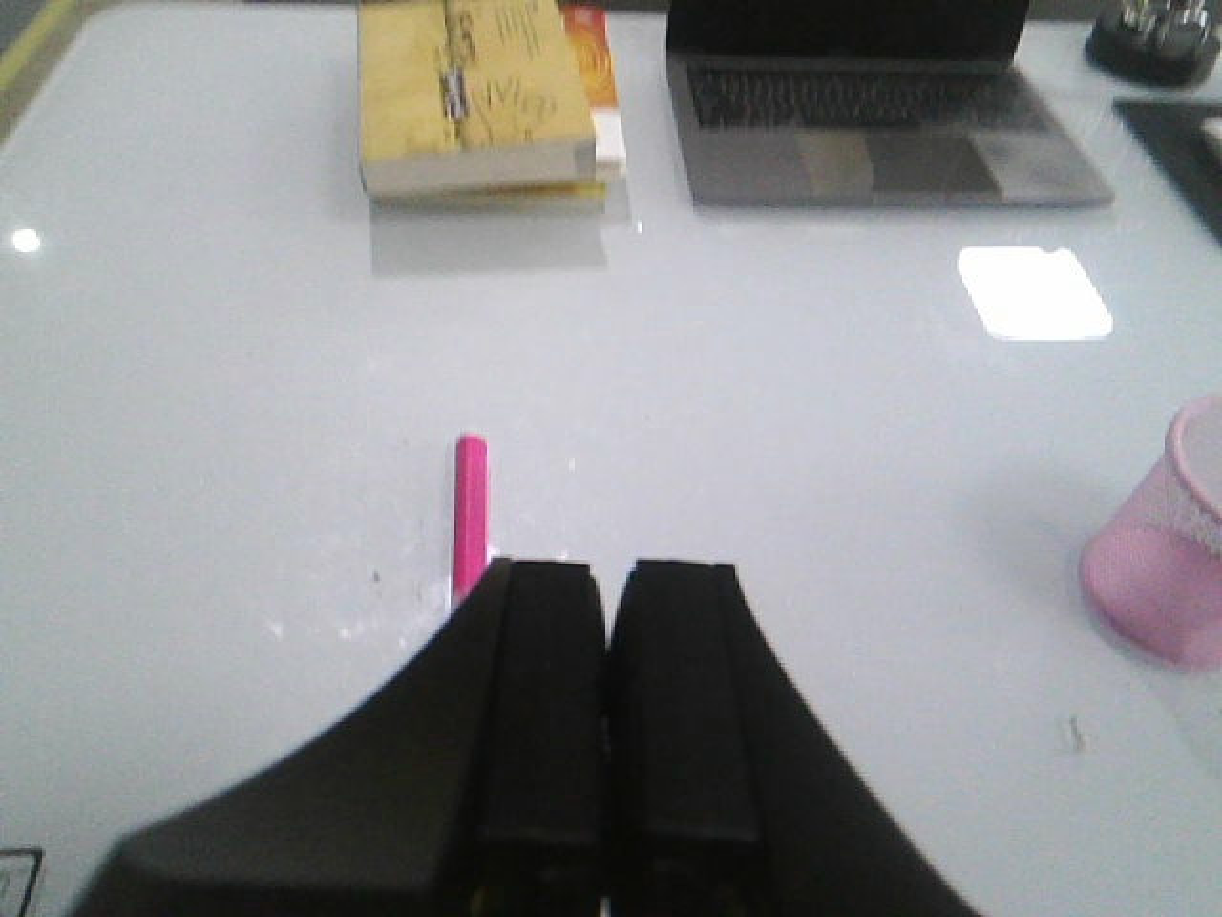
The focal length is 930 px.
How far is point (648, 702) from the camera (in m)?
0.088
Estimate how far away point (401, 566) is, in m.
0.444
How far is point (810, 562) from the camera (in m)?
0.457
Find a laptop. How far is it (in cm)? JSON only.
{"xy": [808, 100], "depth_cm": 72.5}
